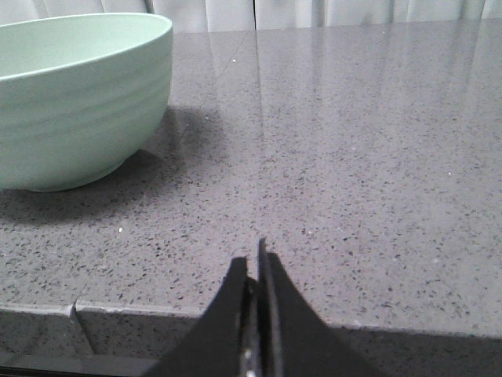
(1) Where do I need to move, side to side and up and down, to be pointing at the bowl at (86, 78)?
[A] right: 4 in, down: 2 in [B] right: 4 in, up: 2 in [C] left: 4 in, down: 2 in [D] left: 4 in, up: 2 in
Solution: [D]
(2) What's the camera's distance to the bowl?
[A] 31 in [B] 16 in [C] 8 in
Solution: [C]
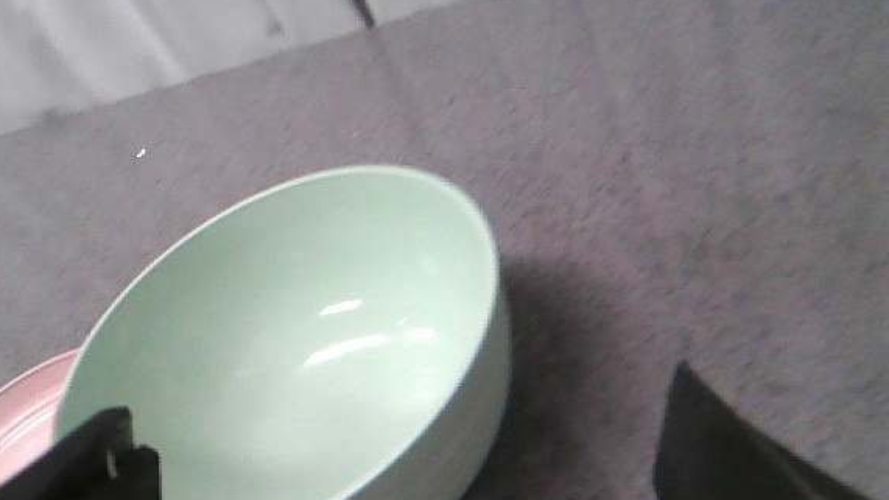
(3) What's the camera's distance to the plate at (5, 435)?
[A] 9 in [B] 19 in [C] 5 in
Solution: [B]
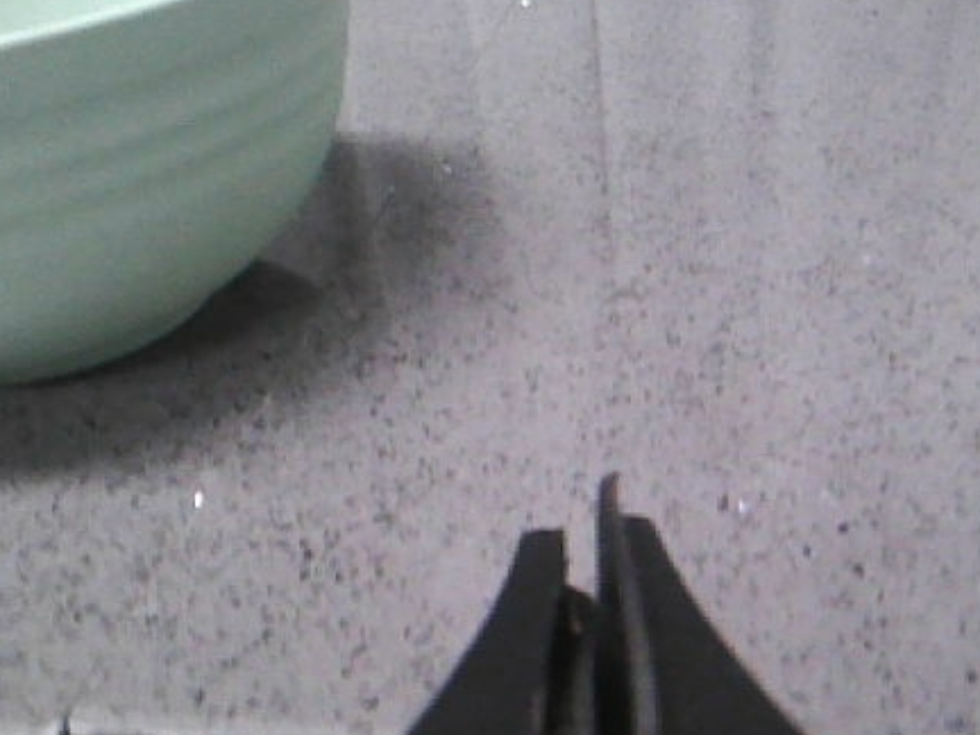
(4) What's the camera's distance to the bowl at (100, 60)?
[A] 8 in [B] 4 in [C] 6 in
Solution: [A]
